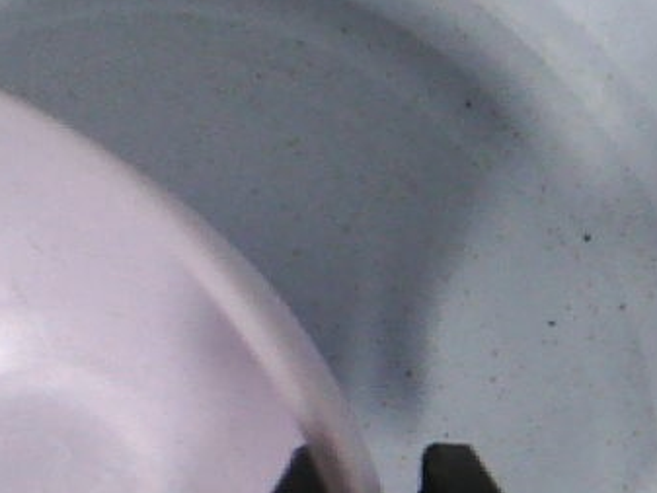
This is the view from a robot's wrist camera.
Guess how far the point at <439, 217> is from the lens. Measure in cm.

Approximately 14.1 cm

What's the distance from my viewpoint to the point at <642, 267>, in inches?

Approximately 5.2 in

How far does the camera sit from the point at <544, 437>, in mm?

Approximately 138 mm

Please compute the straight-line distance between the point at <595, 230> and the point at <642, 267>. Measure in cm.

Approximately 0.8 cm

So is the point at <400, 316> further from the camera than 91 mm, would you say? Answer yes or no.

Yes

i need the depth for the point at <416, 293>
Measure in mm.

Approximately 142 mm

